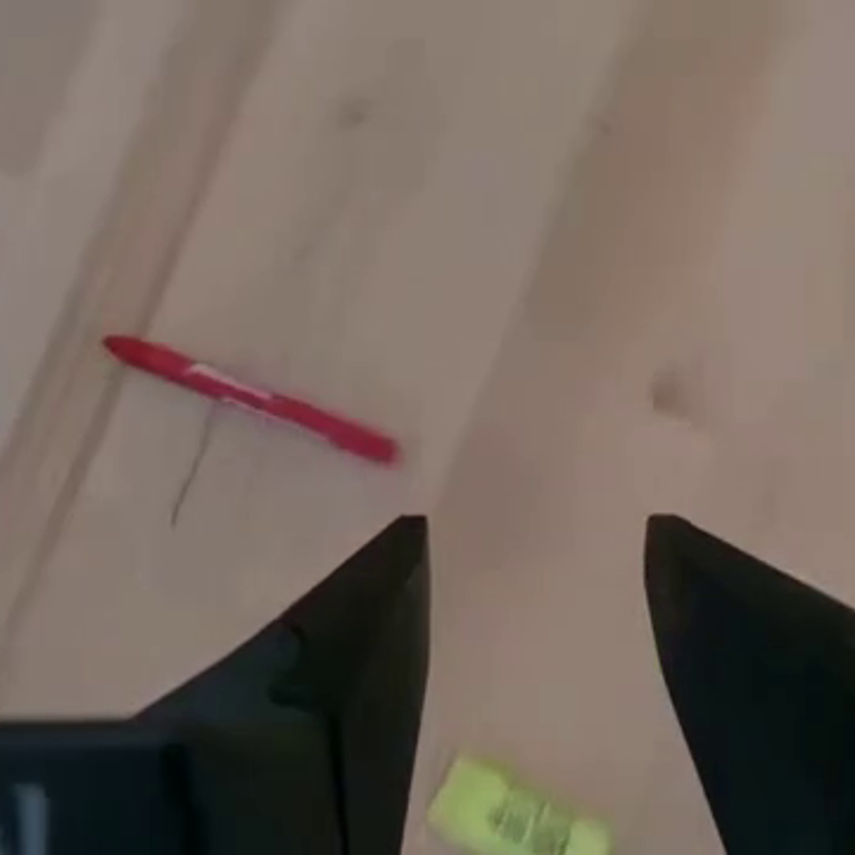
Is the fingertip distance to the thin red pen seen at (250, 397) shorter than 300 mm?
yep
